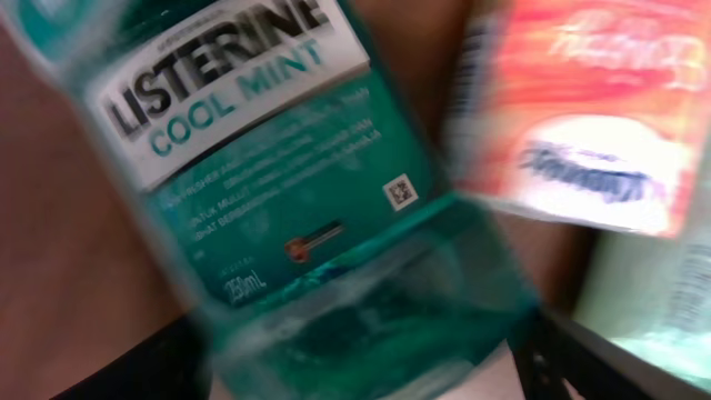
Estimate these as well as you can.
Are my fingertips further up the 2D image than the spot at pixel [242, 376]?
yep

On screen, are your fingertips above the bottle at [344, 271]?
nope

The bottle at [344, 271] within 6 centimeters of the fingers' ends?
yep

